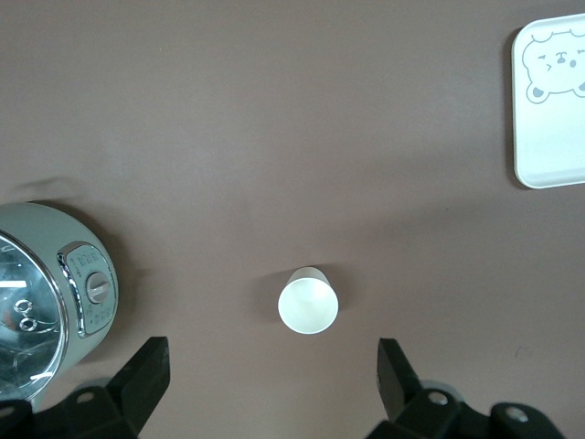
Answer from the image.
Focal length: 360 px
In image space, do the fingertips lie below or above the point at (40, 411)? Above.
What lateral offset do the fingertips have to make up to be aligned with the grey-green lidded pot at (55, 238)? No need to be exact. Left by 29 cm.
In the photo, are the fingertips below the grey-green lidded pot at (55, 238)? Yes.
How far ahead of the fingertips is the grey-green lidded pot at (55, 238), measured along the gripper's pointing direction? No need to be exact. Roughly 28 cm.
